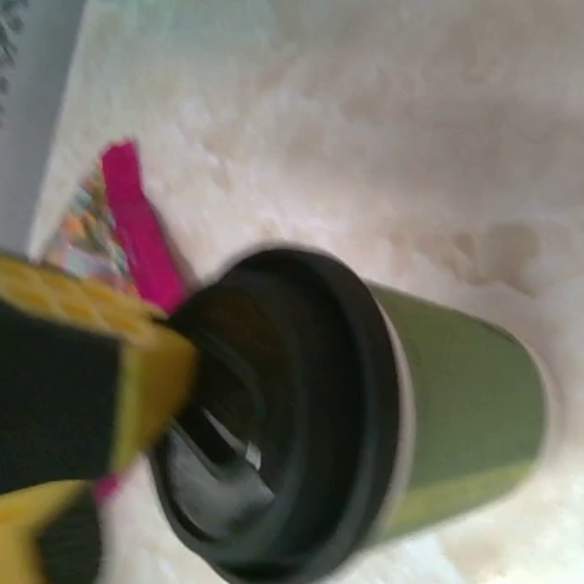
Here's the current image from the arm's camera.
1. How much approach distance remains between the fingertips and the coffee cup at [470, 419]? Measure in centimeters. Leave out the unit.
7.0
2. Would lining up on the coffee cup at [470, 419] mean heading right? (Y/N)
Y
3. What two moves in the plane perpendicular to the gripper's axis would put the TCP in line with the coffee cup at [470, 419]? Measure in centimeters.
right: 3.1, then down: 4.0
